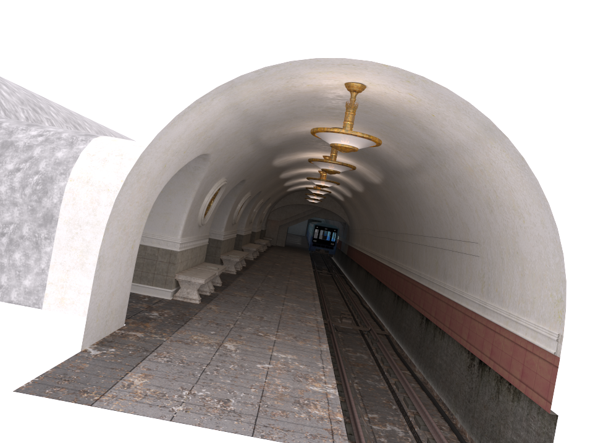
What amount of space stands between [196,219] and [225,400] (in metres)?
6.65

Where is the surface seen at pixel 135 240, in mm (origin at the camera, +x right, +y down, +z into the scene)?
(-2300, 267, 7886)

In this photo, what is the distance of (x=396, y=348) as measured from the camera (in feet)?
50.0

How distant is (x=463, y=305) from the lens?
404 inches

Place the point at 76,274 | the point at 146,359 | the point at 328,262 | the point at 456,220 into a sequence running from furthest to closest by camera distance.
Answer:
the point at 328,262 → the point at 456,220 → the point at 76,274 → the point at 146,359

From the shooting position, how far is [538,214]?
684 cm

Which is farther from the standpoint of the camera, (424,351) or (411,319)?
(411,319)

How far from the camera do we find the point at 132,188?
693 centimetres

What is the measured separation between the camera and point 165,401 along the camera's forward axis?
5446mm

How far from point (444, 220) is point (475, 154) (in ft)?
12.6

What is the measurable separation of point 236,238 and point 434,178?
13.4 metres

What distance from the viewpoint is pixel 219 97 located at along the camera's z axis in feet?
22.8

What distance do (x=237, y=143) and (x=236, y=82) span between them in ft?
12.1

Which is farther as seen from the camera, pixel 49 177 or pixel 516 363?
pixel 49 177

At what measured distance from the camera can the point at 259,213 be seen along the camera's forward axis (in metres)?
28.8

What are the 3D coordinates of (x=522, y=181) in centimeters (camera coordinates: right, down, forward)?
(285, -50, 690)

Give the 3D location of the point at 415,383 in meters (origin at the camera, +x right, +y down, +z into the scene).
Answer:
(2.61, 3.51, 11.89)

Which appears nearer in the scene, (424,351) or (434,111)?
(434,111)

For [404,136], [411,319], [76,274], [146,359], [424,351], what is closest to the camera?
[146,359]

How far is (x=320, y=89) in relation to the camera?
317 inches

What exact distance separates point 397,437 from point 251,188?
35.6 ft

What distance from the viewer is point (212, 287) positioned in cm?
1273

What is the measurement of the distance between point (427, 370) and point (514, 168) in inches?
266
